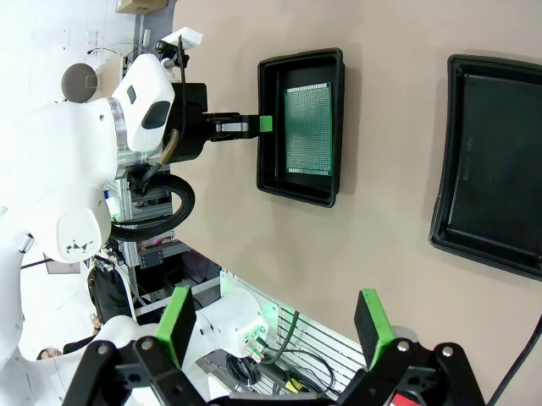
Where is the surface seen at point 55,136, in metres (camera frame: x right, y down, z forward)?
(-0.182, -0.063, 0.205)

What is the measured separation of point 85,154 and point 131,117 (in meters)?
0.053

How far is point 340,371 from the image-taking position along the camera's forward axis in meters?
0.620

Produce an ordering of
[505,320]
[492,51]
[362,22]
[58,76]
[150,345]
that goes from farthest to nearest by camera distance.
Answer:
1. [58,76]
2. [362,22]
3. [505,320]
4. [492,51]
5. [150,345]

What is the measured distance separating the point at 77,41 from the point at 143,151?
10.184 ft

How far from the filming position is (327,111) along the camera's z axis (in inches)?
14.40

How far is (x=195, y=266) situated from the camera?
2.618 metres

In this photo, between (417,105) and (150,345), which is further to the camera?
(417,105)

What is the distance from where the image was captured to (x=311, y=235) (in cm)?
43.0

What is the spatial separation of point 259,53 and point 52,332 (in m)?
3.269

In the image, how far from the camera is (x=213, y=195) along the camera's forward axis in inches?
23.08

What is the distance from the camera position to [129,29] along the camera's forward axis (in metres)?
2.543

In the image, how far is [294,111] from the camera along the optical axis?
403mm

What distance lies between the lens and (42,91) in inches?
83.16

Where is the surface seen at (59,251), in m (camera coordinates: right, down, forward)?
(-0.191, 0.037, 0.227)

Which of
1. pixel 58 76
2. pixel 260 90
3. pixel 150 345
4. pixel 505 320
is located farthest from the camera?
pixel 58 76

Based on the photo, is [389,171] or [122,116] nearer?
[122,116]

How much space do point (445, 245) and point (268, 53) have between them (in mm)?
359

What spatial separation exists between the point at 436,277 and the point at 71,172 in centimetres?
38.7

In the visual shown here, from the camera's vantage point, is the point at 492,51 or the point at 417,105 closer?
the point at 492,51

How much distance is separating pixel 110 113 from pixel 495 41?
0.376 m

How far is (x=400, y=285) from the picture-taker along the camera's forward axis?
0.340 metres

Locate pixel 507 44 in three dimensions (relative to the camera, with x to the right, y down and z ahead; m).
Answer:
(0.230, -0.162, 0.193)
